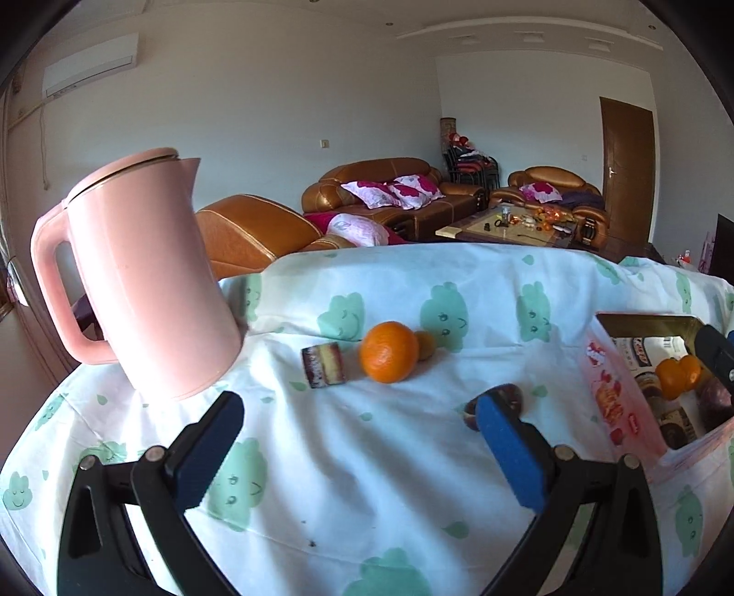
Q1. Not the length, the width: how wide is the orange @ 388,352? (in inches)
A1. About 1.8 inches, judging by the image.

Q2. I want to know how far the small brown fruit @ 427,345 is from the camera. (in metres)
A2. Its depth is about 0.229 metres.

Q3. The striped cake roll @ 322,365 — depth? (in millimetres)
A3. It's about 206 millimetres away.

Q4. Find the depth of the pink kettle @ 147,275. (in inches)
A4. It's 6.8 inches away.

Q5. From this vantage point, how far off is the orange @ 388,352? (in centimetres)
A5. That's 20.1 centimetres.

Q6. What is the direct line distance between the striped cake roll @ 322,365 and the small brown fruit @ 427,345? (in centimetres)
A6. 8.8 centimetres

